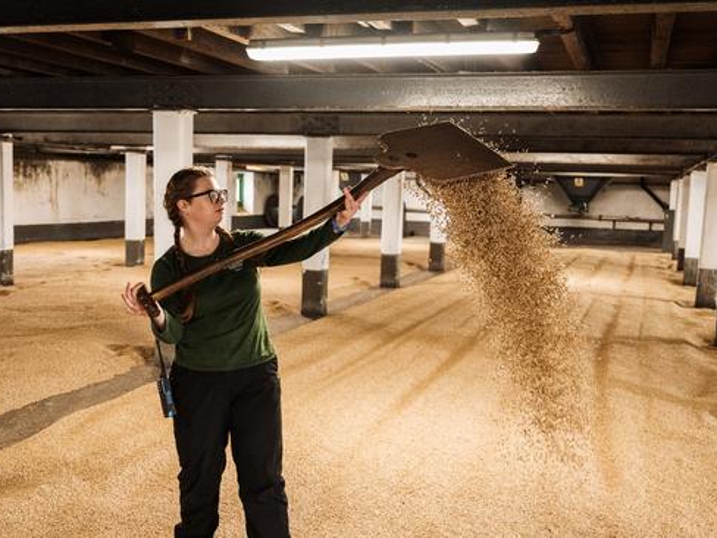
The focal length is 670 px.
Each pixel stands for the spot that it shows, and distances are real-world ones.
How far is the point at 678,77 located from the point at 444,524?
12.8ft

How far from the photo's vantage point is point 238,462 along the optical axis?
2376mm

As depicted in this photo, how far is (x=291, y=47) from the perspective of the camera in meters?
4.66

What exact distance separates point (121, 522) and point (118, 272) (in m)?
10.5

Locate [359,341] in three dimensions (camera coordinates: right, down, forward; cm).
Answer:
(1, 83, 766)

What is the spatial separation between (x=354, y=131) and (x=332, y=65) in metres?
2.53

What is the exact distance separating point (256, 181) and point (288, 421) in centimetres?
2347

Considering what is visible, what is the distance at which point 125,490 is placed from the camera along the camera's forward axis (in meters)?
3.60

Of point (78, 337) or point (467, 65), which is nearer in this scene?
point (467, 65)

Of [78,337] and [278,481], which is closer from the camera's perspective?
[278,481]

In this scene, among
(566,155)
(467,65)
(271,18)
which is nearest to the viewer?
(271,18)

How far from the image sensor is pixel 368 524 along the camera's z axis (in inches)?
131

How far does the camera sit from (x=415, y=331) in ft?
27.7

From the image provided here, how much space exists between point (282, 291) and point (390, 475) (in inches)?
291

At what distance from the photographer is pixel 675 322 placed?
9657 mm

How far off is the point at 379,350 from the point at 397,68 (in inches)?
118

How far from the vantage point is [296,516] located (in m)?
3.38

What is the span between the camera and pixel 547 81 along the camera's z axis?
549 centimetres

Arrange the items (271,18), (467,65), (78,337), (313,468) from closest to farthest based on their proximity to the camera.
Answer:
(271,18) < (313,468) < (467,65) < (78,337)

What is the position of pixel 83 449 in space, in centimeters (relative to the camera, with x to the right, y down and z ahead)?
(-171, 112, 416)

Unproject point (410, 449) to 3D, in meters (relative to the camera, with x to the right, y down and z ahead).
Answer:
(0.34, 1.18, 4.37)

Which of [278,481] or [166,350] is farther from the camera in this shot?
[166,350]

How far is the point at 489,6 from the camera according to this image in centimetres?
286
